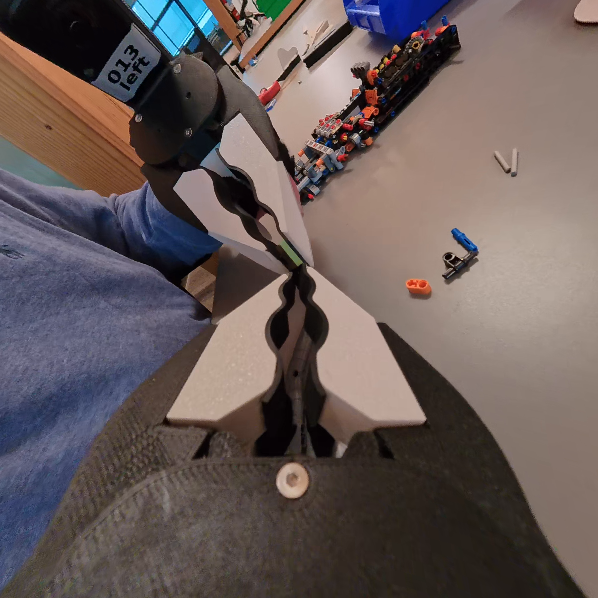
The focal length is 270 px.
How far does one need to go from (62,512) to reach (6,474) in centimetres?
15.9

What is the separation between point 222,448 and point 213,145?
0.18 metres

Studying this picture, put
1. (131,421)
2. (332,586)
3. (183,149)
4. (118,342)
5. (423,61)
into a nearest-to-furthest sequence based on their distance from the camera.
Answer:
(332,586)
(131,421)
(183,149)
(118,342)
(423,61)

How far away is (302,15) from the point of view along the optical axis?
45.47 inches

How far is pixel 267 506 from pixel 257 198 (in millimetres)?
148

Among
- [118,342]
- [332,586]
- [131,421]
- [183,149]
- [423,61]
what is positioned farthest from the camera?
[423,61]

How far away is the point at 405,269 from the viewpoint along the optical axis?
0.21m

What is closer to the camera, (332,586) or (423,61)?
(332,586)

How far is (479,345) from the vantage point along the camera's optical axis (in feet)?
0.50

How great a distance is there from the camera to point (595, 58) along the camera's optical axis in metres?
0.19

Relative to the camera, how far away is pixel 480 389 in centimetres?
14.3

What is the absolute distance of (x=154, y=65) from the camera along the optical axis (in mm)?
164

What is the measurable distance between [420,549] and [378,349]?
4.8cm

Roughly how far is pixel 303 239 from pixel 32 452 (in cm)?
20.1

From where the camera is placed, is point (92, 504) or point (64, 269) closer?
point (92, 504)

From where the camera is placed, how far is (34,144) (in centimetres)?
56.0

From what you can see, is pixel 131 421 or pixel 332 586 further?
pixel 131 421

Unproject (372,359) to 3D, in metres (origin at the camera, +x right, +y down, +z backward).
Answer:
(0.022, 0.018, -0.080)

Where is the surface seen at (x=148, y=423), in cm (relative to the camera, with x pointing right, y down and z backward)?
(-3.5, 2.9, -6.3)

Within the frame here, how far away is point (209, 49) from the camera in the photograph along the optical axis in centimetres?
207.9

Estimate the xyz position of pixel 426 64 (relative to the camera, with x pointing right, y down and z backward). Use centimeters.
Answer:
(14.4, -26.6, -30.2)

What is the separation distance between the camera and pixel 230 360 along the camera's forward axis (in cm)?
7.9

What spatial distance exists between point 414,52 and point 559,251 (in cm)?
29.3
